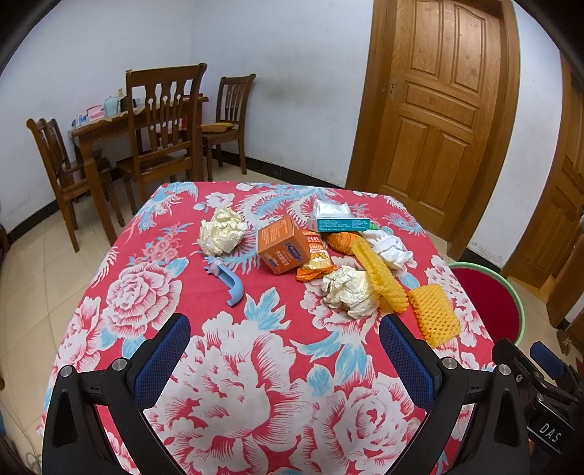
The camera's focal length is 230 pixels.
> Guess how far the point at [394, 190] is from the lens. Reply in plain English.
Measured from the camera, the point at [394, 190] is 155.2 cm away.
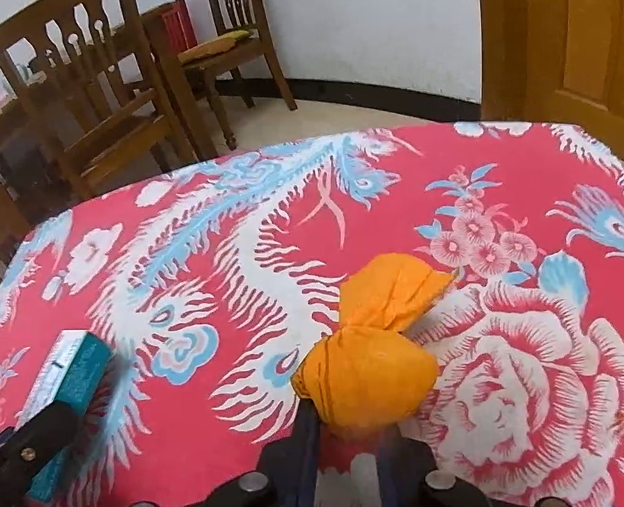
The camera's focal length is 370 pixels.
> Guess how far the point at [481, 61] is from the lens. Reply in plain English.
Measured from the camera, the point at [481, 61] is 109.7 cm away.
